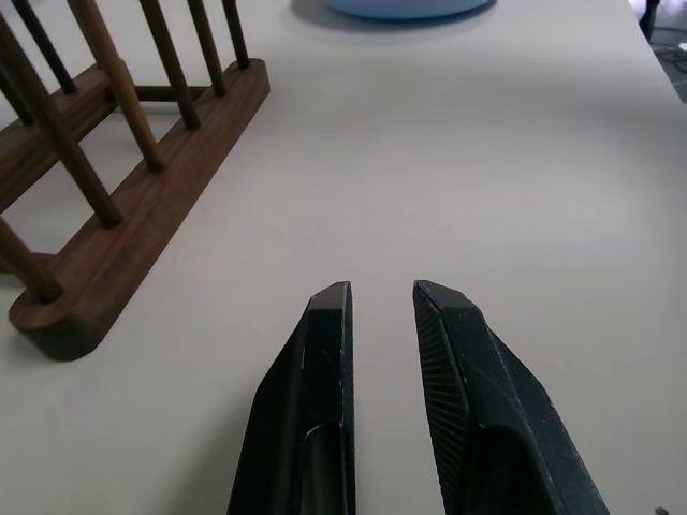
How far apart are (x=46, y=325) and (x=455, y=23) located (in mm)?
358

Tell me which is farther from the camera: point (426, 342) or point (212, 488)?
point (212, 488)

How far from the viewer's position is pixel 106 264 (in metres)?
0.150

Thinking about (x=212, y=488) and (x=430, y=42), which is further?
(x=430, y=42)

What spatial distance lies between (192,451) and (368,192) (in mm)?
128

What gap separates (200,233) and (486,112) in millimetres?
171

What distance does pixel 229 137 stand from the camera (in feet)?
0.753

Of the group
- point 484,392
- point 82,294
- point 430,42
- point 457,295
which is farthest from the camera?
point 430,42

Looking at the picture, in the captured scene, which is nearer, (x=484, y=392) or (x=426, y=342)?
(x=484, y=392)

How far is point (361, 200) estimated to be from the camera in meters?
0.194

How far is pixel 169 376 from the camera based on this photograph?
13.7cm

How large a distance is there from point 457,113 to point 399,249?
4.61 inches

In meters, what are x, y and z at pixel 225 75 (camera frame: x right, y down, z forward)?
(-0.072, -0.113, 0.257)

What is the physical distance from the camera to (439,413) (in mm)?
75

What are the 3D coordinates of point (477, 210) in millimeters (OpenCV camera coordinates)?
(57, -21, 182)

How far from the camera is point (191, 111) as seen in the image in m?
0.208

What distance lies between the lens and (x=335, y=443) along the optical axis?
0.200ft

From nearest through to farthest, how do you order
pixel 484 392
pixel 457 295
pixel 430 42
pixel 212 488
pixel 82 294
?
pixel 484 392 < pixel 457 295 < pixel 212 488 < pixel 82 294 < pixel 430 42

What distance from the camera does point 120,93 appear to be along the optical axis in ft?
0.535

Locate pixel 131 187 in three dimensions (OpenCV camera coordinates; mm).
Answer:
(-90, -31, 180)

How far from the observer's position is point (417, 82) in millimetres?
275

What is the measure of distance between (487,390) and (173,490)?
9.3cm
